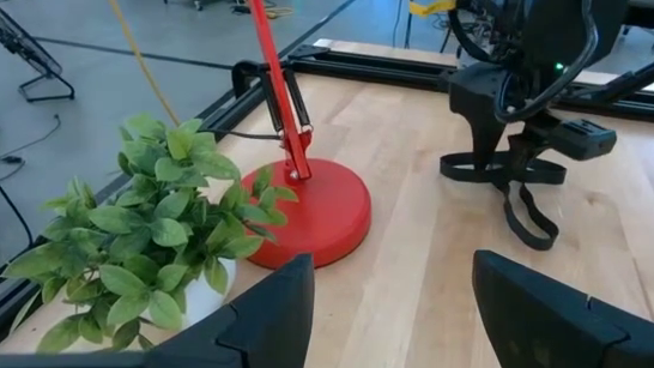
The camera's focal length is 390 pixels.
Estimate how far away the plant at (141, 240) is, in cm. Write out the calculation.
Actual size: about 14.4 cm
Edge pixels: (38, 346), (224, 157)
Size in the image = sqrt((224 - 38)^2 + (346 - 157)^2) = 265 px
Distance from the camera = focal length * actual size / size in the image = 390 * 14.4 / 265 = 21.2 cm
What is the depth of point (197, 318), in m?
0.292
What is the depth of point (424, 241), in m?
0.382
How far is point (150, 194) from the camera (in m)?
0.230
